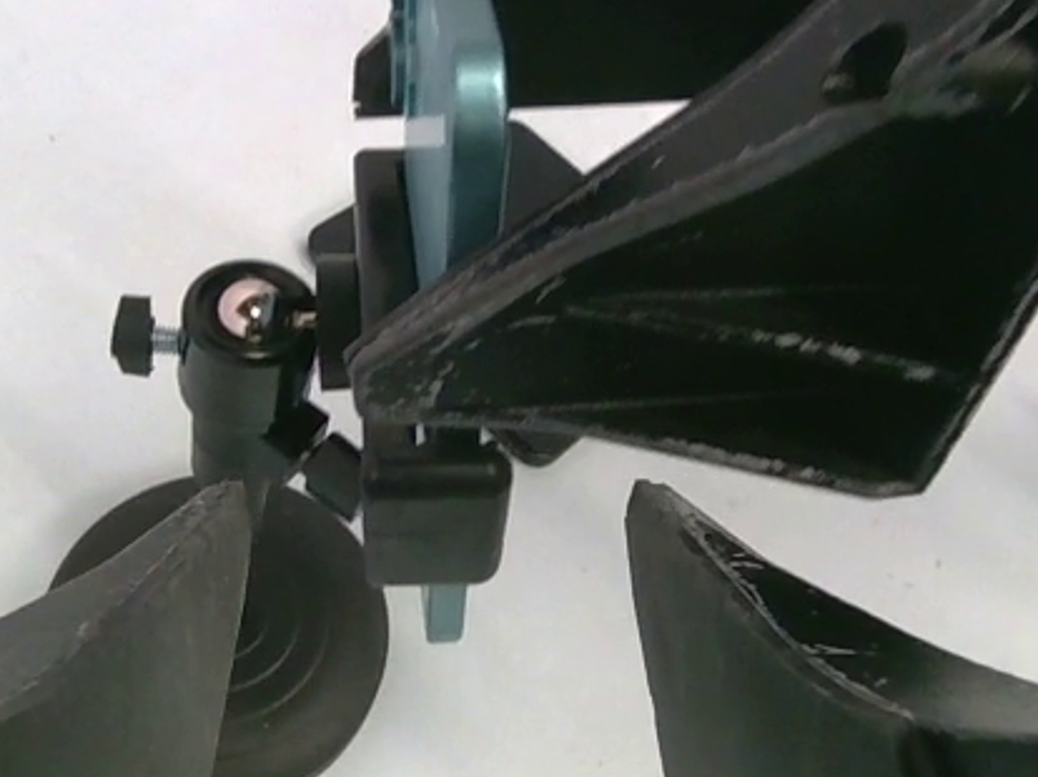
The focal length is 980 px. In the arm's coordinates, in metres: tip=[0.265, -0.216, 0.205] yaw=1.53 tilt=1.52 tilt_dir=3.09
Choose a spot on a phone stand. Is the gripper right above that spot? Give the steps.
Phone stand: at (304, 660)
Going straight down, the gripper lands at: (400, 586)
Error right in the picture ≈ -0.011 m
Error up in the picture ≈ 0.038 m (measured in the arm's xy plane; from this camera angle, the point appears below the landing spot)
Picture right, in the arm's axes = (cos(yaw), sin(yaw)) = (cos(1.53), sin(1.53)) = (0.041, 0.999)
Picture up, in the arm's axes = (-sin(yaw), cos(yaw)) = (-0.999, 0.041)
Move = error right · picture right + error up · picture up = -0.011 · (0.041, 0.999) + 0.038 · (-0.999, 0.041) = (-0.038, -0.009) m
Target = tip + move = (0.265, -0.216) + (-0.038, -0.009) = (0.227, -0.225) m
Length of the move = √((-0.038)² + (-0.009)²) = 0.039 m
Lined up (within 0.02 m)? 0.039 ≥ 0.02, so no
